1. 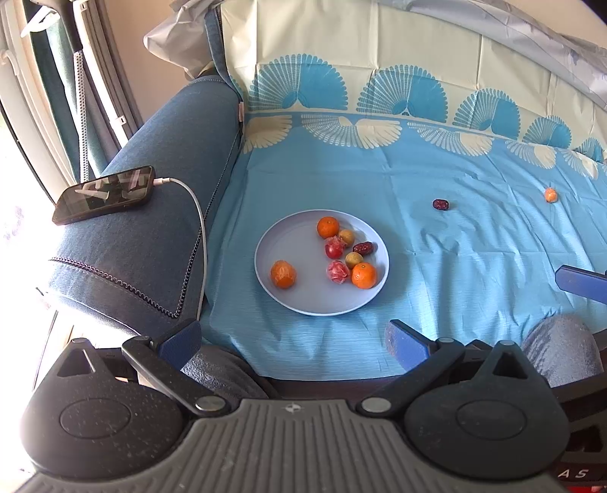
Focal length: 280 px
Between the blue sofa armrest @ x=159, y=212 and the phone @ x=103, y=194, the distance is nine centimetres.
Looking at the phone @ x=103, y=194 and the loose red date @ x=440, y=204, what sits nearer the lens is the phone.
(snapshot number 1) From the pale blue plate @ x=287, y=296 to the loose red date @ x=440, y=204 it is thirty-five centimetres.
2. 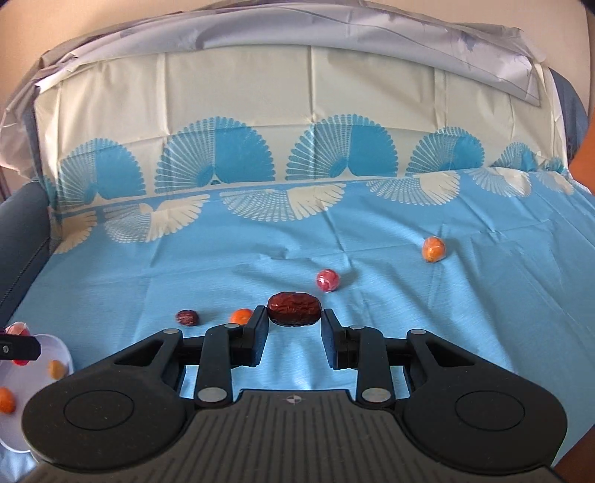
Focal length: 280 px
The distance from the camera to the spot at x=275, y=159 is sixty centimetres.
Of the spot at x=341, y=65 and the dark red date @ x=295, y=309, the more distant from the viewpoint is the spot at x=341, y=65.
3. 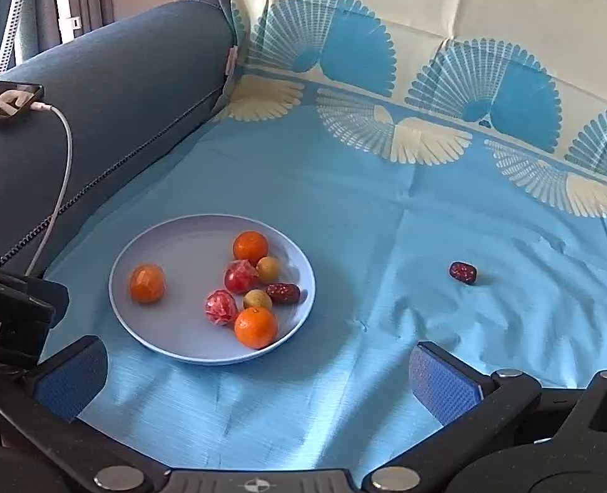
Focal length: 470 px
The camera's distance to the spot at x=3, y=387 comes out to eight centimetres.
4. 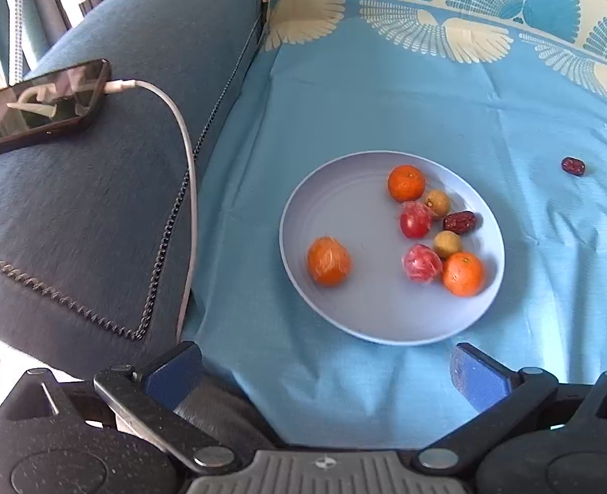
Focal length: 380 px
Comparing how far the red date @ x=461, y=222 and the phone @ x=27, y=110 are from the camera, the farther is the red date.
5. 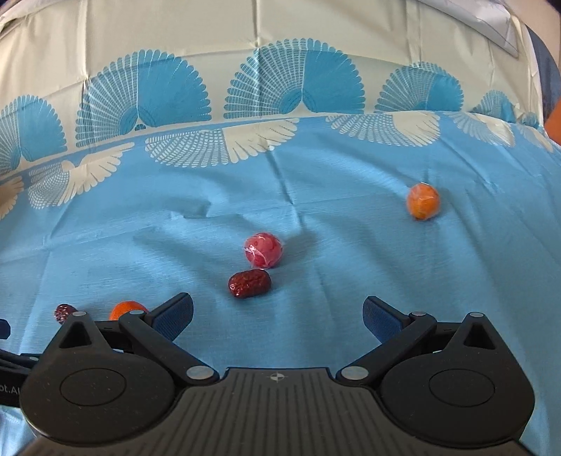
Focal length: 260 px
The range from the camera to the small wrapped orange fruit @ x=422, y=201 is twenty-four centimetres.
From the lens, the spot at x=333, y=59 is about forty-one centimetres away.
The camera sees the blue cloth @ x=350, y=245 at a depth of twenty-three centimetres.
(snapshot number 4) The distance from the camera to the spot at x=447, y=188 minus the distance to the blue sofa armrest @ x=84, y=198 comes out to fourteen centimetres.
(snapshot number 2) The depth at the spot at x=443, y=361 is eight centimetres.
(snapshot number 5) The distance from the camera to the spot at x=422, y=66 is forty-two centimetres.
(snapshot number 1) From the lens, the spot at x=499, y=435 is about four centimetres away.
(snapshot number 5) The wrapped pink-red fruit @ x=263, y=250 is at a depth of twenty-one centimetres.
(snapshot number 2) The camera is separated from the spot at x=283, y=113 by fifty-six centimetres.
